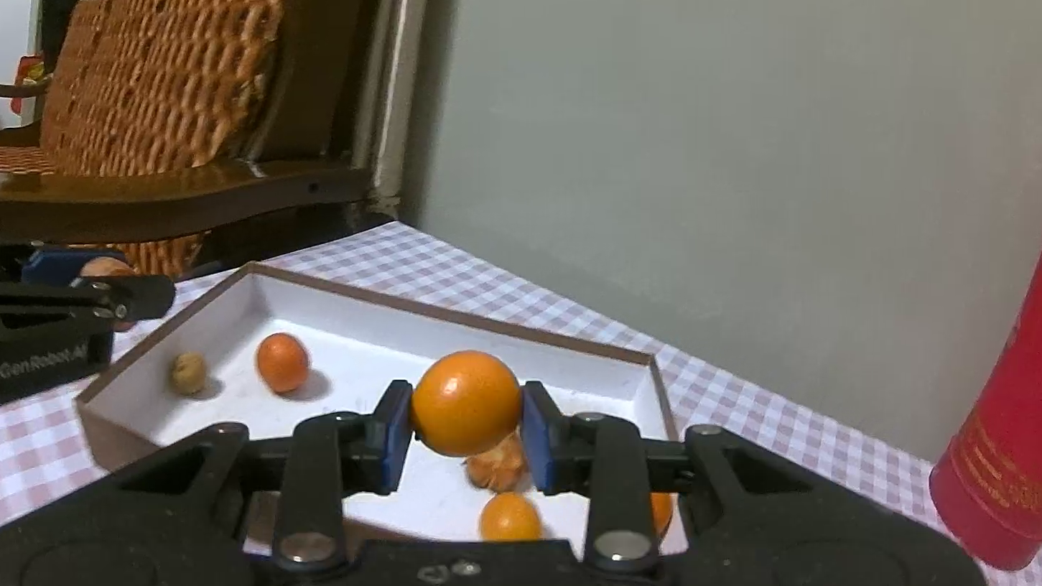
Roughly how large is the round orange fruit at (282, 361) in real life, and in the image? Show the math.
Actual span ≈ 3.8 cm
Edges: (266, 337), (299, 386)
Apparent span = √((299 − 266)² + (386 − 337)²) = 59 px
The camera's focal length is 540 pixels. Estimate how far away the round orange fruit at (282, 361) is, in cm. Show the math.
Depth = focal length × actual span / apparent span = 540 × 3.8 / 59 = 34.8 cm
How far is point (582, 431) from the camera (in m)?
0.104
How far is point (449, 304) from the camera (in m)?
0.509
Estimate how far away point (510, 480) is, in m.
0.287
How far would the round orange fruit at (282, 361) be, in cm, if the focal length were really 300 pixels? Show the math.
Depth = focal length × actual span / apparent span = 300 × 3.8 / 59 = 19.3 cm
